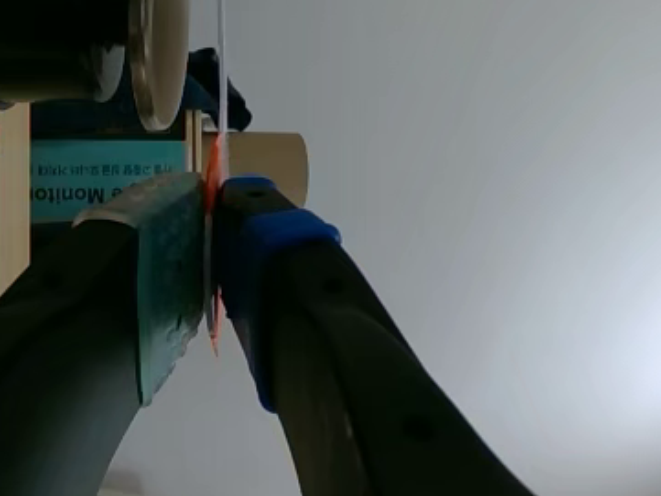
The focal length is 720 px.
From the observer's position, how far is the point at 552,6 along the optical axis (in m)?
1.03

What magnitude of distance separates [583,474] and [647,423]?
0.32 m

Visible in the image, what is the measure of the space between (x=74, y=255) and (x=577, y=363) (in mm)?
1766

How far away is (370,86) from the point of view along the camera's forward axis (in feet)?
3.67

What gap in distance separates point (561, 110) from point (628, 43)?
14.6cm

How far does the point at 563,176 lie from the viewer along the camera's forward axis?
128.1cm

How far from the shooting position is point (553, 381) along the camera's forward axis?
1.79m

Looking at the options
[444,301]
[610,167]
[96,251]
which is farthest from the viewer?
[444,301]

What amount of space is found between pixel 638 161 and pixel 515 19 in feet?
1.27

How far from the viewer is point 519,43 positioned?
1.07 meters

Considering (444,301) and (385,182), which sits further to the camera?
(444,301)

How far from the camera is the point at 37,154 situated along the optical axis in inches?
22.12

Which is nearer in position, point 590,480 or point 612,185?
point 612,185

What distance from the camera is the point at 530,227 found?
137.5 cm

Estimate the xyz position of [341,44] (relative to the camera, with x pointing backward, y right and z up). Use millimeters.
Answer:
(-1059, 16, 306)

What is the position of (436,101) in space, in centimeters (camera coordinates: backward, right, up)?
(-114.6, 16.9, 23.6)

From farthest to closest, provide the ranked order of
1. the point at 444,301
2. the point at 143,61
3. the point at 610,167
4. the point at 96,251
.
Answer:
the point at 444,301, the point at 610,167, the point at 143,61, the point at 96,251

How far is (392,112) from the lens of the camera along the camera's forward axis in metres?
1.16

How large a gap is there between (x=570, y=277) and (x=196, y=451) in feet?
3.61

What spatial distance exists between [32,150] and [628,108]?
958 millimetres

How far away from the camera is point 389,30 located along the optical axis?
104.4 cm

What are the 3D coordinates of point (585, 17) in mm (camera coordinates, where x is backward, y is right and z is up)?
(-1042, 371, 337)
